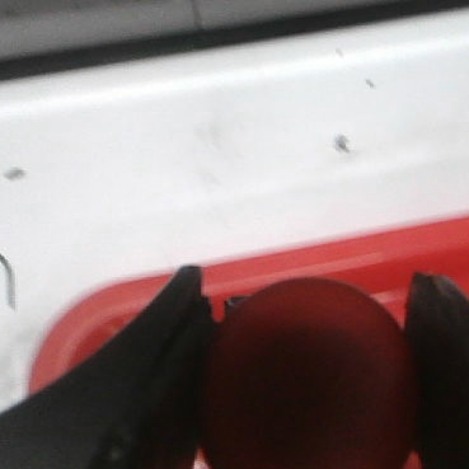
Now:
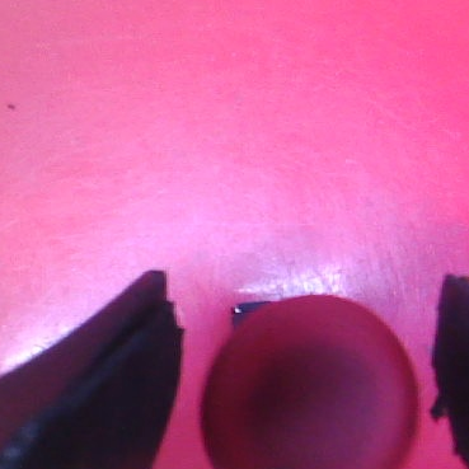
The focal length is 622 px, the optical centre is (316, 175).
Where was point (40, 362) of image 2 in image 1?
on the gripper
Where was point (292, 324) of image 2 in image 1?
moved
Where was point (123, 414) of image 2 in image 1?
on the gripper
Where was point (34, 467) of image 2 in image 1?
on the gripper
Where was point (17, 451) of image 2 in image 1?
on the gripper
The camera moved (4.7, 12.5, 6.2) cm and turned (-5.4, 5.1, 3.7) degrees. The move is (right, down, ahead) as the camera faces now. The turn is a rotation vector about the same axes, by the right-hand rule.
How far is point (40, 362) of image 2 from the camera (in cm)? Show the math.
In image 1: it moves with the camera, so can't triangulate
Depth by eye ≈ 8.2 cm
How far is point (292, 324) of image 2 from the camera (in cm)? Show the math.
In image 1: it moved, so can't triangulate
Depth by eye ≈ 10.8 cm
